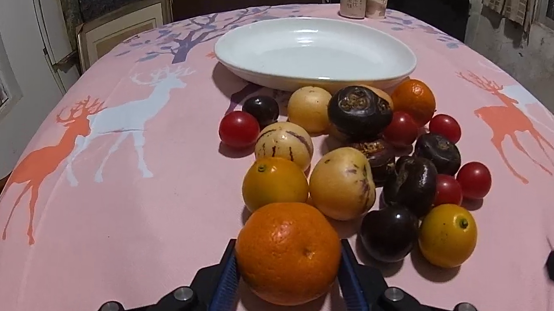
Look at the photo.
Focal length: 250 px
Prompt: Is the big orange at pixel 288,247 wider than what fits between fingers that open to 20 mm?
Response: Yep.

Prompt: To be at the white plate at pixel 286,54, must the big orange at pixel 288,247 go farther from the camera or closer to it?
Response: Farther.

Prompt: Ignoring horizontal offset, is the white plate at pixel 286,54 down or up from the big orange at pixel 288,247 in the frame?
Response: Up.

